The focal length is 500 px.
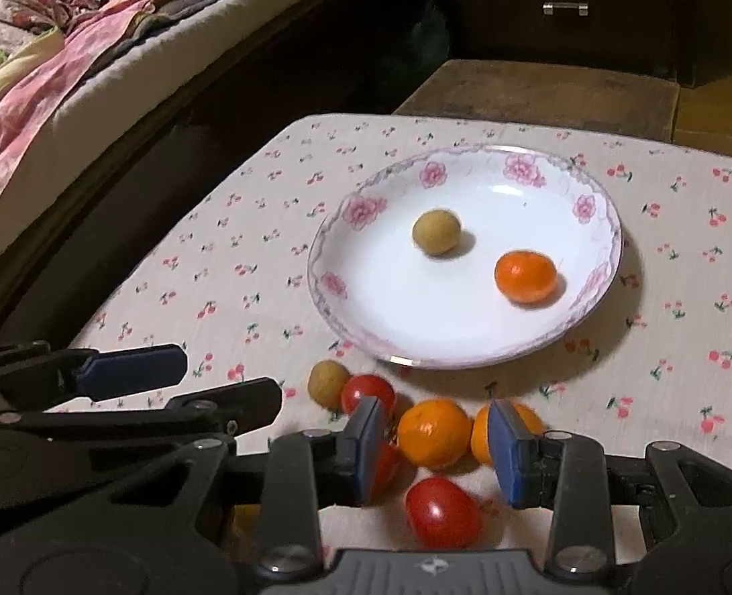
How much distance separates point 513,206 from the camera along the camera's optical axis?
0.329 meters

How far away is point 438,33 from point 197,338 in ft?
2.964

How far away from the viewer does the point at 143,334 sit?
1.178 ft

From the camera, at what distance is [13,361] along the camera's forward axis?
164 millimetres

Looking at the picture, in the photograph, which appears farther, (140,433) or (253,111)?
(253,111)

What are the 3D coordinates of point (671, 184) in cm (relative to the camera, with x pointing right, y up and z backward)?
(21.8, 8.3, -30.5)

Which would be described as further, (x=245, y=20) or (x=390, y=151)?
(x=245, y=20)

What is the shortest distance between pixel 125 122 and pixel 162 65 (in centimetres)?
7.3

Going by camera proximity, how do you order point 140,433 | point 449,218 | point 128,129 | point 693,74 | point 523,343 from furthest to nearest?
1. point 693,74
2. point 128,129
3. point 449,218
4. point 523,343
5. point 140,433

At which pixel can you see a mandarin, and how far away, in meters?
(527,276), 0.261 meters

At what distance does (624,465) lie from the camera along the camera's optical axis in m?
0.086

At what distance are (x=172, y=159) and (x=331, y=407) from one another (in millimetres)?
354

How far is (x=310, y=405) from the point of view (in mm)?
282

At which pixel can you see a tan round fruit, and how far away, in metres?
[437, 231], 0.310 metres

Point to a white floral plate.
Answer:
(362,318)

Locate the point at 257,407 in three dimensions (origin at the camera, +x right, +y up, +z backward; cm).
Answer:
(-4.4, -4.3, -19.3)

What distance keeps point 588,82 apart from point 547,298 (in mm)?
320

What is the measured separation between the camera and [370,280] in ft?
1.049

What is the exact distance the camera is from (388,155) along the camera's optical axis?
1.412 ft

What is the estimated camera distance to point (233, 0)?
20.07 inches
